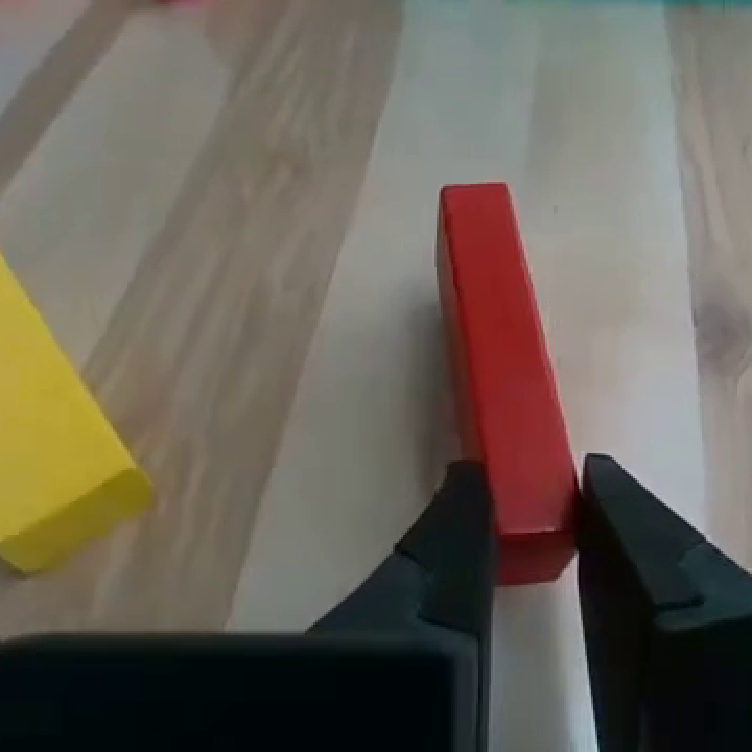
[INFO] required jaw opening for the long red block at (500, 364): 1.6 centimetres.
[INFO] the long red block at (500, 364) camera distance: 11.6 centimetres.
